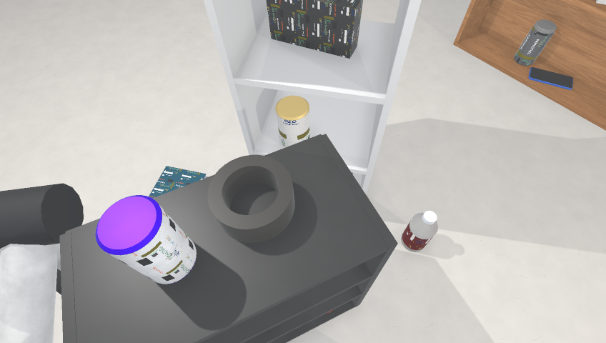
Query: What's the camera's distance to the can @ 293,120 (mm)?
Result: 666 millimeters
Query: I'd like the distance from the camera to point 317,331. In mm, please.
Result: 754 millimeters
Query: How far off is the bottle @ 419,231 from whoever took this picture (mm)?
Result: 760 millimeters
Query: whether point 24,61 is farther from the viewer than point 478,97
Result: yes
Query: Find the distance between point 89,41 and the camera. In mm, please.
Result: 1423 millimeters
Query: How far does point 520,141 lie from the point of view of this shot (mm)?
Result: 1042 millimeters
